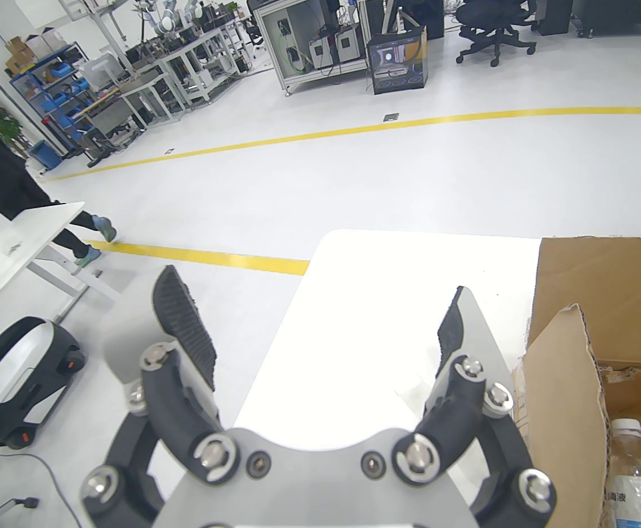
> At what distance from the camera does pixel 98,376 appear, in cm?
138.5 centimeters
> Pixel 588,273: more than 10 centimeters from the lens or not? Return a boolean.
true
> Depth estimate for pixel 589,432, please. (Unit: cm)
14.2 centimeters
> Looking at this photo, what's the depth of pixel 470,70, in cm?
237.9 centimeters
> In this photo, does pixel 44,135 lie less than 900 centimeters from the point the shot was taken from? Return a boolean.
true
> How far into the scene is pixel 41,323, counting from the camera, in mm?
1441 millimeters
